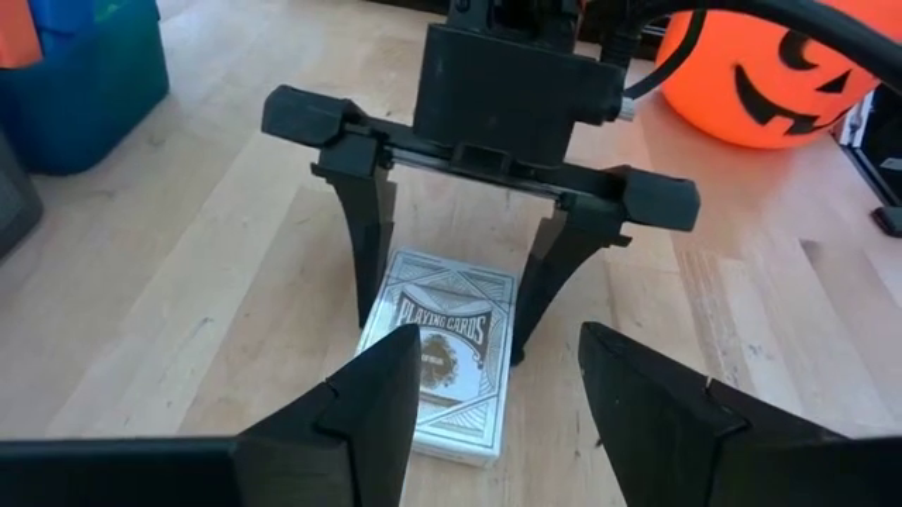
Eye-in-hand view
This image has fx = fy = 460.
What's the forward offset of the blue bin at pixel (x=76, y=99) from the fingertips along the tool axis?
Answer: around 6.1 in
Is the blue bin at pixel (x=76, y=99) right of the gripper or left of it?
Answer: left
